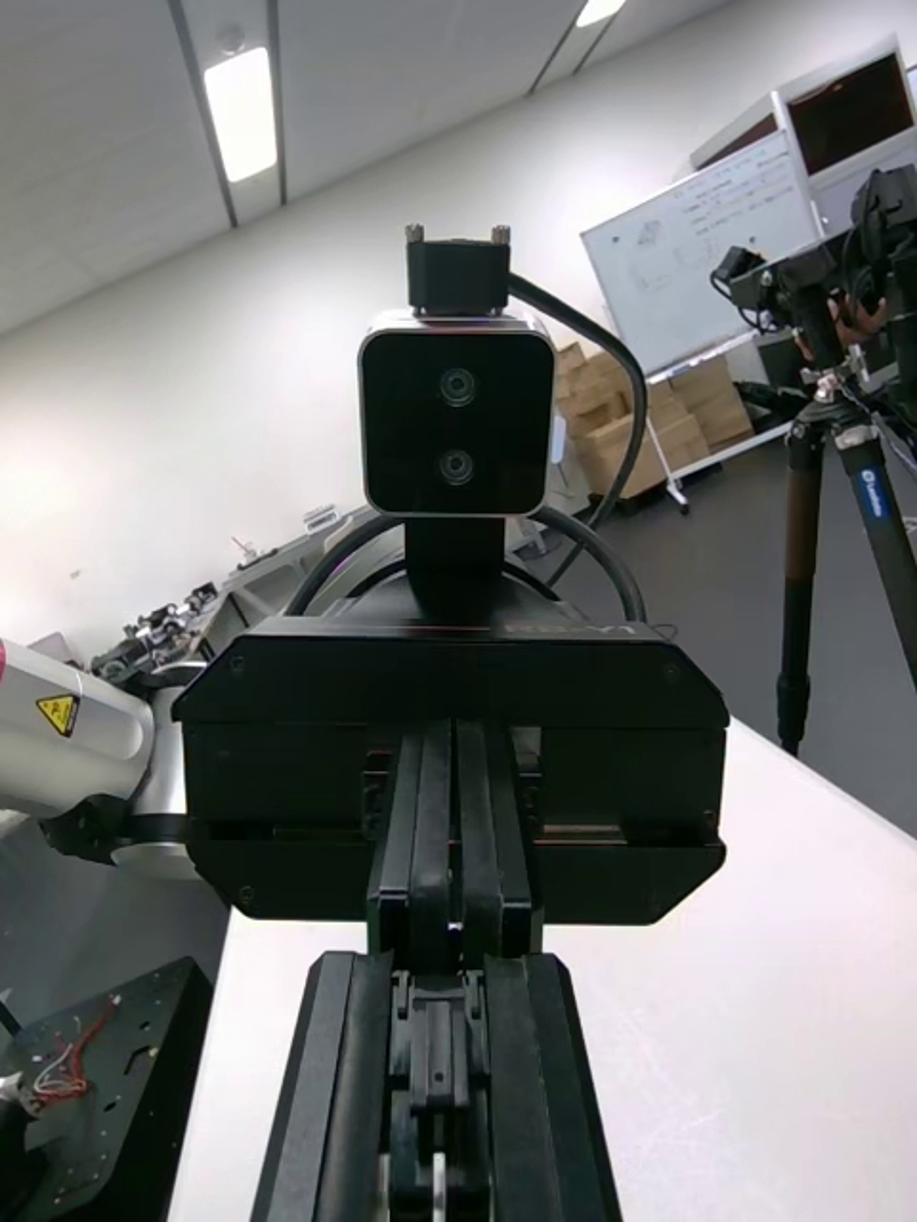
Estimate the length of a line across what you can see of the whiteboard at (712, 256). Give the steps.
Physical size ≈ 126.9 cm
Opposite edges: (609, 308), (811, 207)
Size in pixels = sqrt((811 - 609)^2 + (308 - 207)^2) = 226 px
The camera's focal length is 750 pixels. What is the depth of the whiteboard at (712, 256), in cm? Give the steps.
Depth = focal length * physical size / size in pixels = 750 * 126.9 / 226 = 421.1 cm
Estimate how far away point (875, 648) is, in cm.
237.7
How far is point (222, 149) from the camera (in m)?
3.830
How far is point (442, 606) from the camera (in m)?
0.180
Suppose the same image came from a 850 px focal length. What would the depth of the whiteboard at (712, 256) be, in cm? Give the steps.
Depth = focal length * physical size / size in pixels = 850 * 126.9 / 226 = 477.3 cm
